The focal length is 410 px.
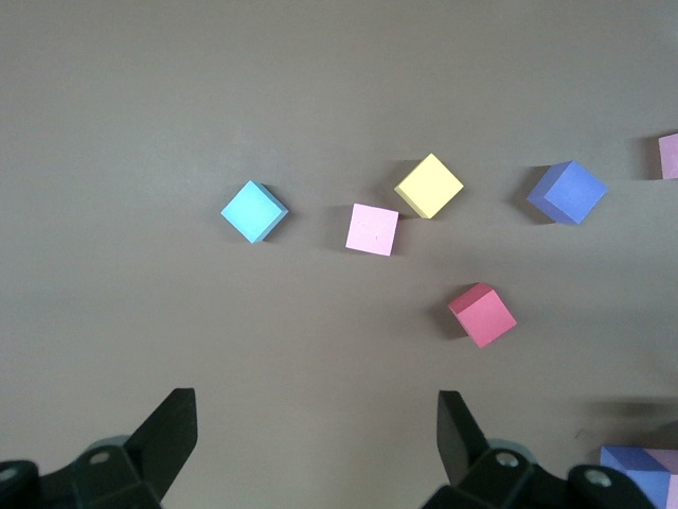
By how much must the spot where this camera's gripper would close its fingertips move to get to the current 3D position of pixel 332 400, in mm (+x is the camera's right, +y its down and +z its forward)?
(-6, 158, 476)

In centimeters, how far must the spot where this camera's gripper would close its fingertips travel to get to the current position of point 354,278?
45.4

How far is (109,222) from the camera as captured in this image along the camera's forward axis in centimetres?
61.7

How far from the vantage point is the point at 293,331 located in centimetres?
62.9

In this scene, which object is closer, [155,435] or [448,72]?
[155,435]

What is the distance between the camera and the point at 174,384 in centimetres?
64.6

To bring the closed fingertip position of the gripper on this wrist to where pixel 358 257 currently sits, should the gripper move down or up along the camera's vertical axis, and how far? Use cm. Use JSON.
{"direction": "up", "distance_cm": 6.5}

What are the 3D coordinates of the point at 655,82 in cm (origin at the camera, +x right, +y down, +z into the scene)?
(43.8, -24.7, 57.0)

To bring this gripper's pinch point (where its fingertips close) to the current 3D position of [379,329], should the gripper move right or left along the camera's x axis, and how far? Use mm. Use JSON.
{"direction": "right", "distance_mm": 67}

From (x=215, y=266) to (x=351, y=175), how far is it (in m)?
0.24

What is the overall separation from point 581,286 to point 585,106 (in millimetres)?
259

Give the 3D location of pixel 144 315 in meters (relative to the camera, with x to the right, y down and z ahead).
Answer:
(-0.306, 0.087, 0.633)

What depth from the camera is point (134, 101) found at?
1.950 ft

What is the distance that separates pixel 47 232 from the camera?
2.040 feet

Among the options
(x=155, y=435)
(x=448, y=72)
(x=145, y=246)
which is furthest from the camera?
(x=145, y=246)

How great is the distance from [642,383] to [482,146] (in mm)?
435

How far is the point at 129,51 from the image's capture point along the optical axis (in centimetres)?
58.6

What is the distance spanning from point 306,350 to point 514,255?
0.34 meters

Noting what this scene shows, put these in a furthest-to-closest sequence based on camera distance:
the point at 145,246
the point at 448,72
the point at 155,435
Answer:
the point at 145,246 → the point at 448,72 → the point at 155,435

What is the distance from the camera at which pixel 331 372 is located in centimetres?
63.5

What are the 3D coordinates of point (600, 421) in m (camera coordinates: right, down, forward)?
(0.399, 0.251, 0.630)

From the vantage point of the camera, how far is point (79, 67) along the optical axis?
0.59m

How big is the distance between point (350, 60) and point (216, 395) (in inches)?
21.32

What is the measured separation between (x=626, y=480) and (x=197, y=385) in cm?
64.0

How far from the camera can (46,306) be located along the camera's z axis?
636mm

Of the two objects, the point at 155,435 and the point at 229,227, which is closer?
the point at 155,435

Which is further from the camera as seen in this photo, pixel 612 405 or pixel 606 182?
pixel 612 405
